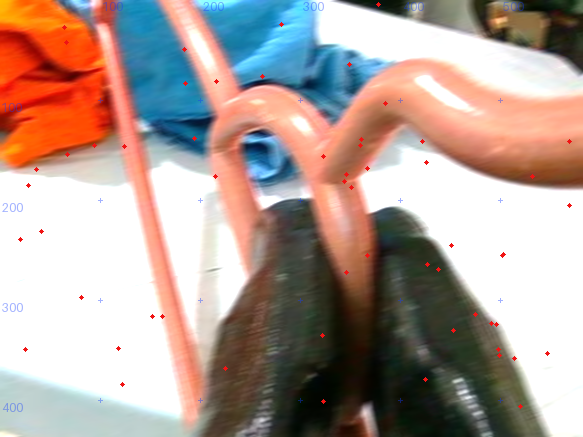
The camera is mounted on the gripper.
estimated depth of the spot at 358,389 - 7.3 cm
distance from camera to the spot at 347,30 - 63.6 cm
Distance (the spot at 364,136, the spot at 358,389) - 3.8 cm
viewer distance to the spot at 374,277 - 7.2 cm
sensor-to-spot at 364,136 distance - 6.5 cm
